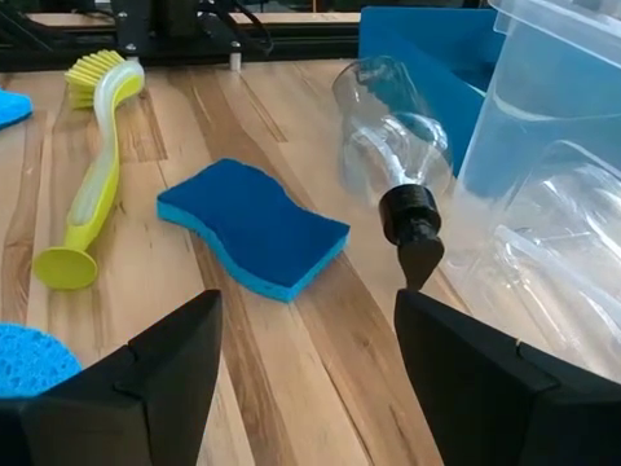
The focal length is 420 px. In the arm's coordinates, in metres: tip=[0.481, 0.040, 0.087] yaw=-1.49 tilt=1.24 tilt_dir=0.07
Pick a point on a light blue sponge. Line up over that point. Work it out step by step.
Light blue sponge: pixel (10, 361)
Going straight down, the gripper lands at: (295, 454)
Offset right in the picture ~ -0.116 m
Offset up in the picture ~ 0.022 m
Picture right, in the arm's axes = (cos(yaw), sin(yaw)) = (cos(-1.49), sin(-1.49)) = (0.081, -0.997)
Picture up, in the arm's axes = (-sin(yaw), cos(yaw)) = (0.997, 0.081)
Move = offset right * picture right + offset up * picture up = -0.116 * (0.081, -0.997) + 0.022 * (0.997, 0.081) = (0.013, 0.117) m
Goal = tip + move = (0.481, 0.040) + (0.013, 0.117) = (0.494, 0.157) m
Distance to move = sqrt(0.013**2 + 0.117**2) = 0.118 m
Lined up already (within 0.02 m)? 0.118 >= 0.02, so no
